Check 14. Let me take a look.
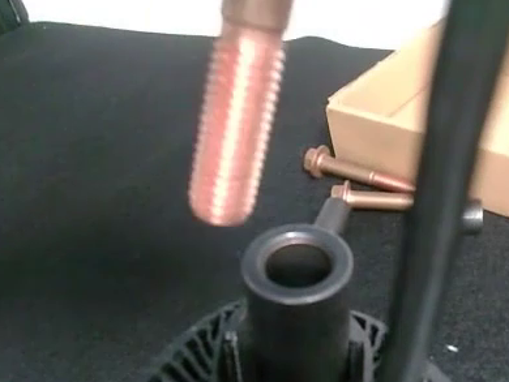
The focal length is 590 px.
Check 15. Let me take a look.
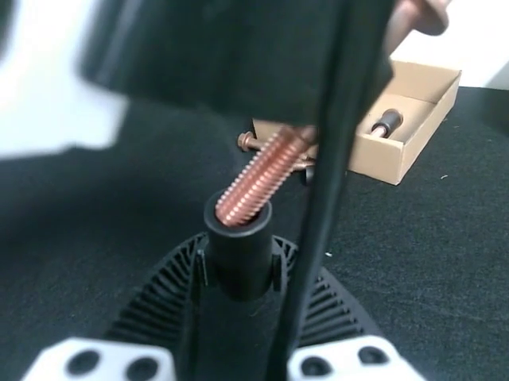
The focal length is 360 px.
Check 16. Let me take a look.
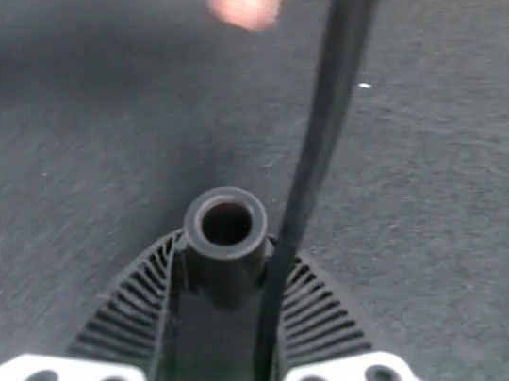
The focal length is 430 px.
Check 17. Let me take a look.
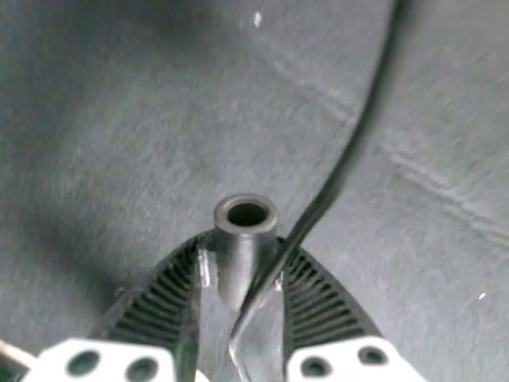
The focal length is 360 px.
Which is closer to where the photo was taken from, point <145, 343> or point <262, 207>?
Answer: point <145, 343>
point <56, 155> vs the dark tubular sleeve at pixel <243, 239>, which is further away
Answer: point <56, 155>
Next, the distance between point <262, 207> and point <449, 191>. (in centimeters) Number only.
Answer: 21
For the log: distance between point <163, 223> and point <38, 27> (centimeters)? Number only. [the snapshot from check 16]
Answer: 17
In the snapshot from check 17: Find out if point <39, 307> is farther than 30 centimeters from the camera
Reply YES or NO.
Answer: NO.
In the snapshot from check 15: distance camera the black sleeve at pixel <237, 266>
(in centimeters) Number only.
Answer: 11
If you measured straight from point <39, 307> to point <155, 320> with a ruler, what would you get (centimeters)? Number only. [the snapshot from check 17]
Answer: 20
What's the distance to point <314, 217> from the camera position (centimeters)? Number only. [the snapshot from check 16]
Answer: 21
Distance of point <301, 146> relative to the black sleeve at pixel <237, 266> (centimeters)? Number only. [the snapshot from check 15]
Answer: 4
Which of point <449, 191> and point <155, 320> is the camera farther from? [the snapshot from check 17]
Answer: point <449, 191>
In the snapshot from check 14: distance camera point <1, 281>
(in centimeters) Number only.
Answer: 33
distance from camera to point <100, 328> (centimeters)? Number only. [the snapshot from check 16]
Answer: 9
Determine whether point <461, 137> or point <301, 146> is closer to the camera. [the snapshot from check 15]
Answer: point <301, 146>
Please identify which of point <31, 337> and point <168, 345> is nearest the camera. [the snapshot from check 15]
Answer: point <168, 345>
